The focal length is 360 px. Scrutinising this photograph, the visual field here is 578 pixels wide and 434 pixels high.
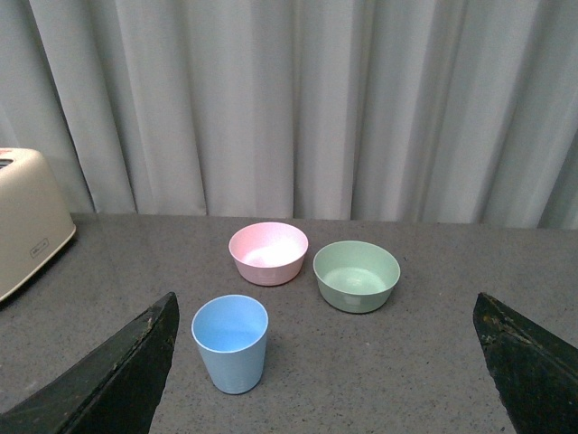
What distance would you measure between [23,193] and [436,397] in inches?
23.79

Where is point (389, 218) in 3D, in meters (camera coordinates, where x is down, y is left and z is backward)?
(-0.006, -0.198, -0.712)

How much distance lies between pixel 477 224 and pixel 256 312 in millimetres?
501

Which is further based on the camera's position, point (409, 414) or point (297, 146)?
point (297, 146)

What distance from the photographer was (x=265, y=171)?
64.9 cm

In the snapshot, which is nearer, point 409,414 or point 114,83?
point 409,414

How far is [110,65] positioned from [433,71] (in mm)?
528

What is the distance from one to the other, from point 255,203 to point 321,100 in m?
0.23

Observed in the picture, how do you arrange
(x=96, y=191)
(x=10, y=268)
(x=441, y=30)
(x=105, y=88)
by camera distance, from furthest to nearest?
1. (x=96, y=191)
2. (x=105, y=88)
3. (x=441, y=30)
4. (x=10, y=268)

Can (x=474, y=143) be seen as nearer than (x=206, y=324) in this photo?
No

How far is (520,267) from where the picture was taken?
570 mm

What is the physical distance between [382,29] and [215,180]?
385 millimetres

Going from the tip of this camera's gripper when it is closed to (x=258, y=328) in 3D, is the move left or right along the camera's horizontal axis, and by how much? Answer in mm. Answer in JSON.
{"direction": "left", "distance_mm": 41}

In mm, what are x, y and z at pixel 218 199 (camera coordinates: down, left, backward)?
(-43, 141, -709)

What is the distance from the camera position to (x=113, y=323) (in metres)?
0.47

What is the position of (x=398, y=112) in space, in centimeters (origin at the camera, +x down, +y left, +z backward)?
(-18.6, -18.7, -61.4)

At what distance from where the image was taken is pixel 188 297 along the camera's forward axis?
51.1 cm

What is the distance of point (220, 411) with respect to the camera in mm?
365

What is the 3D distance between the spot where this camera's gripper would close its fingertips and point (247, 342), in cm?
34.5

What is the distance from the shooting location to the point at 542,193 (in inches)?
26.09

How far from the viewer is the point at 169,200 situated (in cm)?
69.5

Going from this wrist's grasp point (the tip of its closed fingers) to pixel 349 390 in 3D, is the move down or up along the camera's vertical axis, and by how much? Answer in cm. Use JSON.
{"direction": "down", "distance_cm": 15.9}

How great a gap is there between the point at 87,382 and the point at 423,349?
1.421ft

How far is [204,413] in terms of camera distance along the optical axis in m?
0.36

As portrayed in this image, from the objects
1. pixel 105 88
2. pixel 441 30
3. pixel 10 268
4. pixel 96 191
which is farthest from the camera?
pixel 96 191

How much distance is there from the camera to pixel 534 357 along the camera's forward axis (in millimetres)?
77

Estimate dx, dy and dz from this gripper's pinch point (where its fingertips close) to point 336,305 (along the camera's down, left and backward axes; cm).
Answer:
(9.0, -5.5, -38.3)
